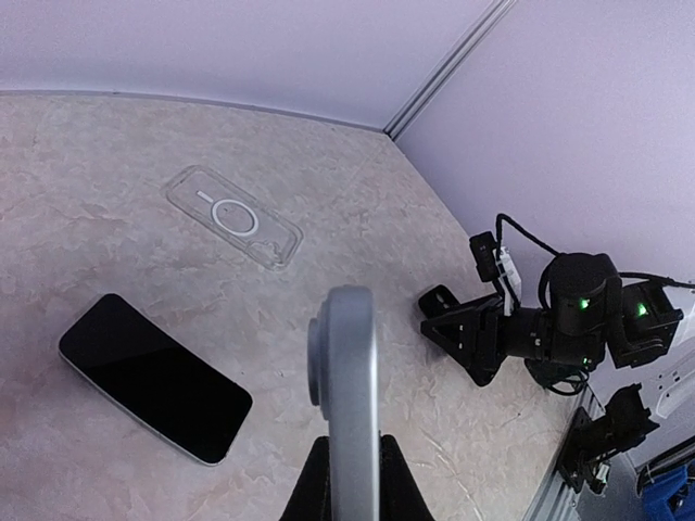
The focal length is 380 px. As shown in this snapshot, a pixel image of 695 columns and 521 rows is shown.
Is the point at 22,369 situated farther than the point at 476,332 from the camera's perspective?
No

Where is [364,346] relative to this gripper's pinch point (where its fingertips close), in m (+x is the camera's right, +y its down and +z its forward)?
(0.001, -0.036, -0.030)

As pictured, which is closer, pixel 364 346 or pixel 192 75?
pixel 364 346

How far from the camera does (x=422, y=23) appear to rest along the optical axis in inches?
25.65

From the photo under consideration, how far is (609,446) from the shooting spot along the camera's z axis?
1.505ft

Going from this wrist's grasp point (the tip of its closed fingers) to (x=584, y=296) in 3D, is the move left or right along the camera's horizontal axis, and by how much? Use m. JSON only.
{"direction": "right", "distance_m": 0.220}

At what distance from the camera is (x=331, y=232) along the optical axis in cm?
49.5

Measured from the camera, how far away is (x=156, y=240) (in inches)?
12.89

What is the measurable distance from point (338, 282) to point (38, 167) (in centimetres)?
35.2

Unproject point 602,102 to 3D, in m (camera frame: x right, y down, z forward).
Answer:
(0.500, -0.313, 0.598)

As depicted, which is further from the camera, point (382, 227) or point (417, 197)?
point (417, 197)

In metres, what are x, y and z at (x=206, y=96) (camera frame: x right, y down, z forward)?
(-0.224, -0.261, 0.541)

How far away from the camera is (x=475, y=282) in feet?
2.138

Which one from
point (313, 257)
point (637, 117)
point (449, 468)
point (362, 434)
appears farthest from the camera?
point (637, 117)

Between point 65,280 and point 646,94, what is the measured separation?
911 mm

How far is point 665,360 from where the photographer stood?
58.3cm

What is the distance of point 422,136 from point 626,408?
73.0 cm

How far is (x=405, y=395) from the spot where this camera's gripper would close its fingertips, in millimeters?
315

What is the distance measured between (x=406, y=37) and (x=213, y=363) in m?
0.686

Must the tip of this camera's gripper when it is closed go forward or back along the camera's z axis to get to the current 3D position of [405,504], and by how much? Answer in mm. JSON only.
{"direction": "back", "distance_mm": 33}

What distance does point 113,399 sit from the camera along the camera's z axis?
0.217 m

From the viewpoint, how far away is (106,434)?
0.670ft

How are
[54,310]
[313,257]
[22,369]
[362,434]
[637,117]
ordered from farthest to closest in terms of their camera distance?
1. [637,117]
2. [313,257]
3. [54,310]
4. [22,369]
5. [362,434]

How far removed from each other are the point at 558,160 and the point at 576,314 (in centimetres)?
48.6

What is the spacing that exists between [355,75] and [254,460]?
0.678m

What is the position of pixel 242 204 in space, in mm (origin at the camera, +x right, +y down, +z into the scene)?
(-121, -64, 425)

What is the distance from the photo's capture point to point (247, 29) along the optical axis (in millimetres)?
479
